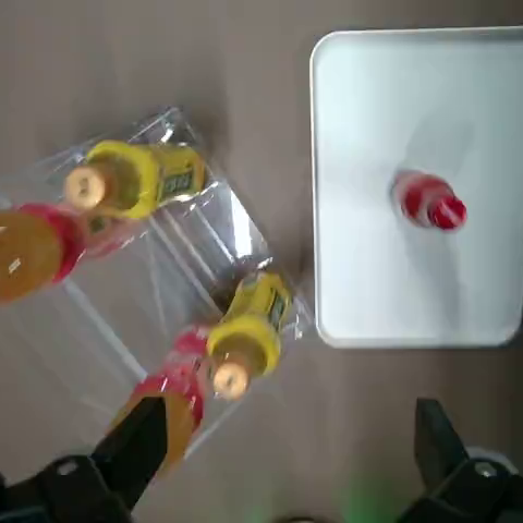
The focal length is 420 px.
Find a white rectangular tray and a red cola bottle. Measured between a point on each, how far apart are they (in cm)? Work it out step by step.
White rectangular tray: pixel (424, 301), depth ≈ 56.0 cm
Red cola bottle: pixel (430, 204), depth ≈ 36.5 cm
Offset in the image plane ≈ 10.9 cm
Depth offset = 56.0 - 36.5 = 19.5 cm
Distance = sqrt(offset in the image plane^2 + depth offset^2) = sqrt(10.9^2 + 19.5^2) = 22.3 cm
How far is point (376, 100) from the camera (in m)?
0.492
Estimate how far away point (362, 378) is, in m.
0.597
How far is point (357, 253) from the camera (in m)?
0.544
